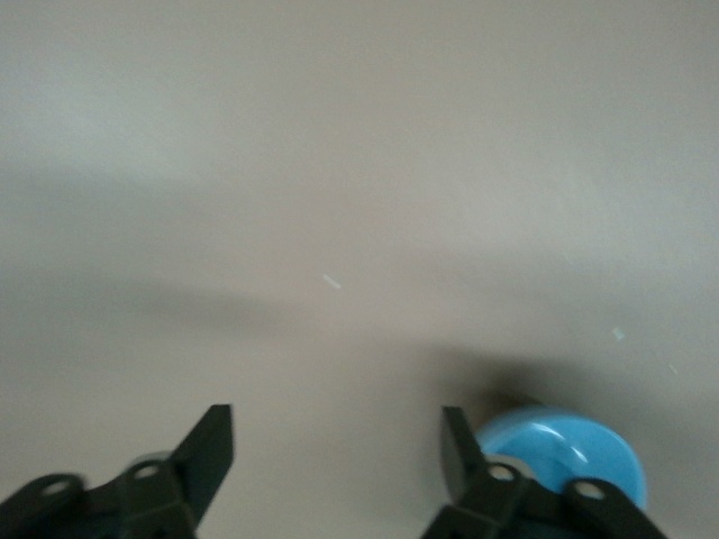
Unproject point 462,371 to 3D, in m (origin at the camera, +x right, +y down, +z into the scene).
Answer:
(0.075, 0.073, 0.328)

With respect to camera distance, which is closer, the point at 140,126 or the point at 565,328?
the point at 140,126

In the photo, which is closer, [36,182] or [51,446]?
[36,182]

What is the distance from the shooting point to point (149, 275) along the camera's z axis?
12.15 inches

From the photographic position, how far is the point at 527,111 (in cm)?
30.7

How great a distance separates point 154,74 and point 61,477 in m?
0.272

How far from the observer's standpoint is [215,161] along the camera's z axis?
301 millimetres

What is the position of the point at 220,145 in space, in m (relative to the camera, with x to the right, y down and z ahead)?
(-0.098, -0.089, 0.300)

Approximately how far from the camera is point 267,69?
0.971 ft

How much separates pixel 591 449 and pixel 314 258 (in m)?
0.237

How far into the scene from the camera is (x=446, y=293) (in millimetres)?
321

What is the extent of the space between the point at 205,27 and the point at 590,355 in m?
0.363

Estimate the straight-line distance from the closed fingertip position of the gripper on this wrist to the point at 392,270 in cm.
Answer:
16.9

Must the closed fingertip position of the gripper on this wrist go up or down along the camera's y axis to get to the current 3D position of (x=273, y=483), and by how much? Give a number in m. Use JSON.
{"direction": "down", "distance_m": 0.099}

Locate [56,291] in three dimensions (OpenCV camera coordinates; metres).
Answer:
(-0.218, 0.012, 0.307)

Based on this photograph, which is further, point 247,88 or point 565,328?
point 565,328

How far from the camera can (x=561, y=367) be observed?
1.084 ft

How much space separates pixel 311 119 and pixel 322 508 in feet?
0.959

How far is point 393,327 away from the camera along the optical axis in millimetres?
322

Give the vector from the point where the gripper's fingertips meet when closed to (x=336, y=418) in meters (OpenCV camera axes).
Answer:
(-0.010, 0.047, 0.165)

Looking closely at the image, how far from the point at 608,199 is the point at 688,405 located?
177mm

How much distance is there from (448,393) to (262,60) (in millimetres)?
274

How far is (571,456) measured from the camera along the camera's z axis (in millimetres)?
313

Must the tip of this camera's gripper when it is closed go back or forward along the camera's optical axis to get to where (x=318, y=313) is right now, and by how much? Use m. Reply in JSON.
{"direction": "forward", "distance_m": 0.154}

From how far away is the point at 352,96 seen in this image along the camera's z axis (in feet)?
0.987
